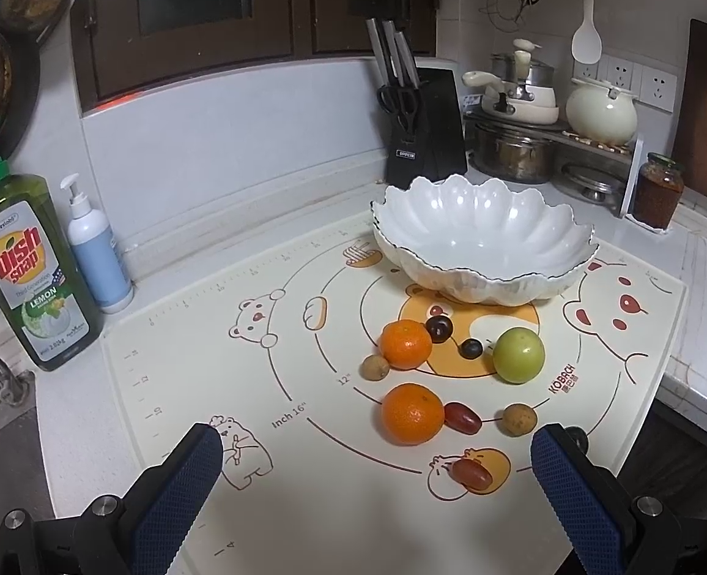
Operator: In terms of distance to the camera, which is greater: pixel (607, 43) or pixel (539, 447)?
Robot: pixel (607, 43)
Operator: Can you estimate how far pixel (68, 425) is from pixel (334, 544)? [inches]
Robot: 11.4 inches
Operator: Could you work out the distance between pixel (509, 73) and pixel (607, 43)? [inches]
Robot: 11.0 inches
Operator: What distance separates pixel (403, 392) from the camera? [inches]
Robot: 10.3 inches
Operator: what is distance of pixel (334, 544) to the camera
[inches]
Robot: 8.1 inches
